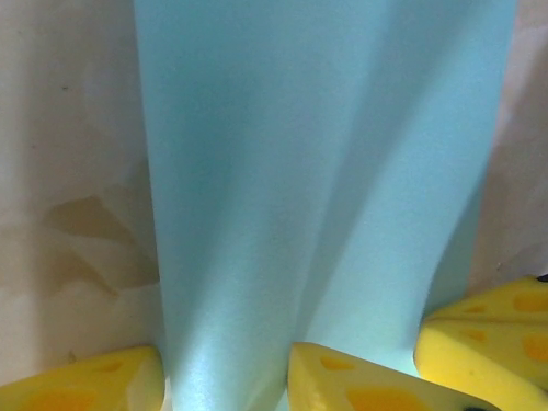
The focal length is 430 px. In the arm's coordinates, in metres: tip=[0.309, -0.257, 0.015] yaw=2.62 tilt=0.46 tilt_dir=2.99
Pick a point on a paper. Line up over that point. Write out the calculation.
Paper: pixel (312, 136)
Going straight down, the gripper lands at: (216, 358)
Error right in the picture ≈ 0.021 m
Error up in the picture ≈ 0.048 m
Picture right, in the arm's axes = (cos(yaw), sin(yaw)) = (cos(2.62), sin(2.62)) = (-0.867, 0.498)
Picture up, in the arm's axes = (-sin(yaw), cos(yaw)) = (-0.498, -0.867)
Move = error right * picture right + error up * picture up = 0.021 * (-0.867, 0.498) + 0.048 * (-0.498, -0.867) = (-0.042, -0.031) m
Target = tip + move = (0.309, -0.257) + (-0.042, -0.031) = (0.267, -0.288) m
Distance to move = sqrt((-0.042)^2 + (-0.031)^2) = 0.052 m
Lined up to begin with (within 0.02 m)? 0.052 >= 0.02, so no
